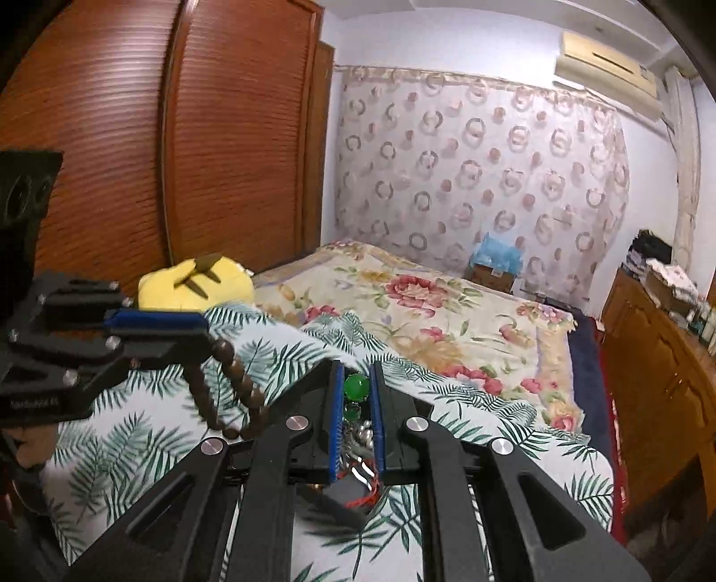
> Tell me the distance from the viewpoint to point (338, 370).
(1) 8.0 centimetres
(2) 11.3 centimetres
(2) 11.3 centimetres
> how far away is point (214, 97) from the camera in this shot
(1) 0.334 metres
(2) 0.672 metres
(2) 0.672 metres
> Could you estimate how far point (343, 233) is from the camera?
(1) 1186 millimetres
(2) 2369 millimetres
(2) 2369 millimetres
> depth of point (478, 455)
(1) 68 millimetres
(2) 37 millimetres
(1) 68 millimetres
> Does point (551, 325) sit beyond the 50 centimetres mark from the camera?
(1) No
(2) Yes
(2) Yes
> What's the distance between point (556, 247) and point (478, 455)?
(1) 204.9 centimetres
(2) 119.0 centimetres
(1) 204.9 centimetres
